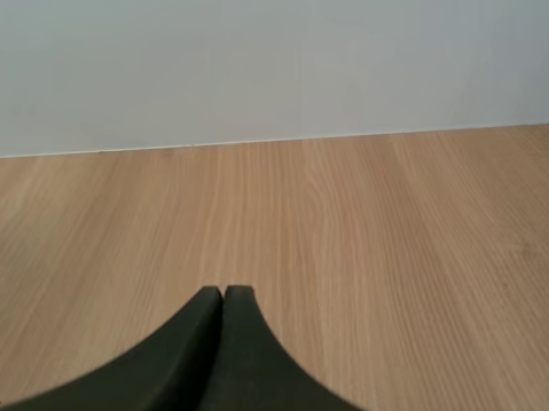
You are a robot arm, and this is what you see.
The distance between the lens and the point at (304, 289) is 29 cm.
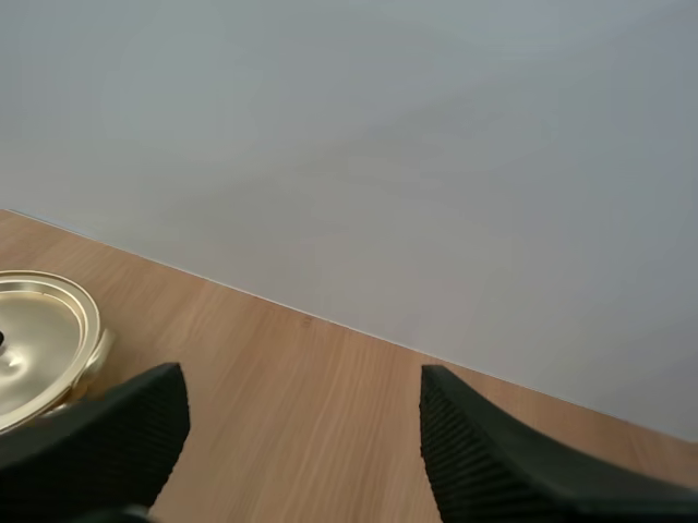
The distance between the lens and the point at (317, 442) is 40 cm.
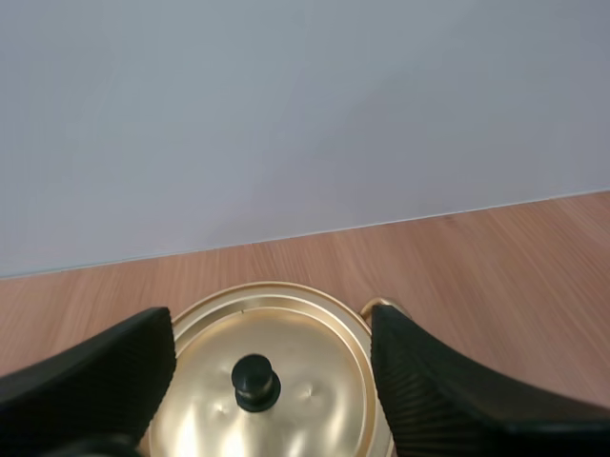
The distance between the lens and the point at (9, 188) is 33 cm.
